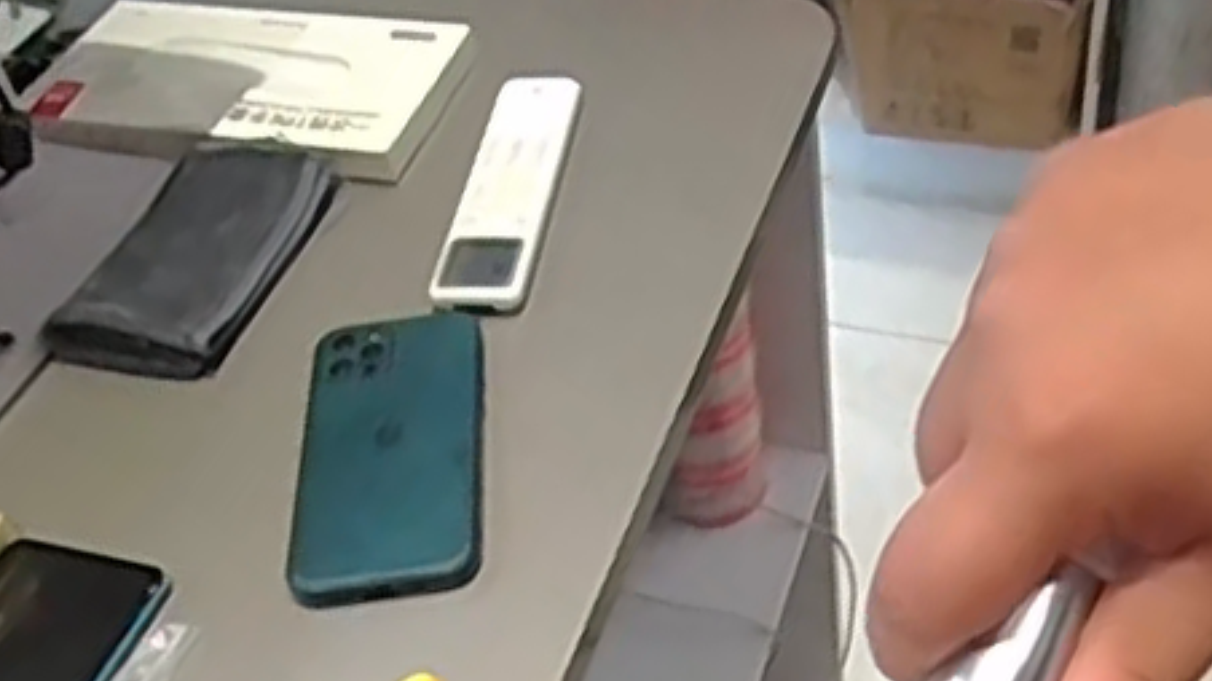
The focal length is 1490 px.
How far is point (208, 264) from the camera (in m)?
0.713
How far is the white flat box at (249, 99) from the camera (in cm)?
82.5
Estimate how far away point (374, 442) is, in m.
0.620
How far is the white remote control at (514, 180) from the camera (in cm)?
74.7
